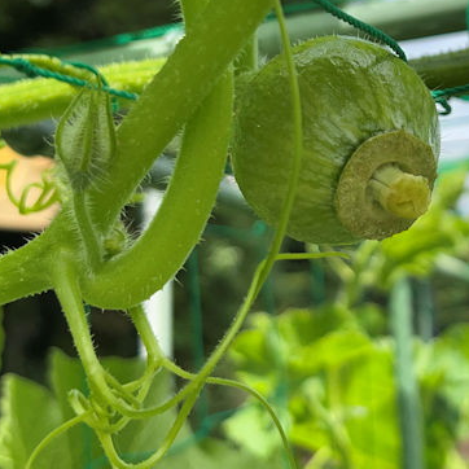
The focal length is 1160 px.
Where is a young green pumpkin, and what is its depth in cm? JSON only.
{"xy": [338, 143], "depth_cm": 25.8}
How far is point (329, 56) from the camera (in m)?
0.26
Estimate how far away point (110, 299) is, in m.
0.24
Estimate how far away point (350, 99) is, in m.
0.26
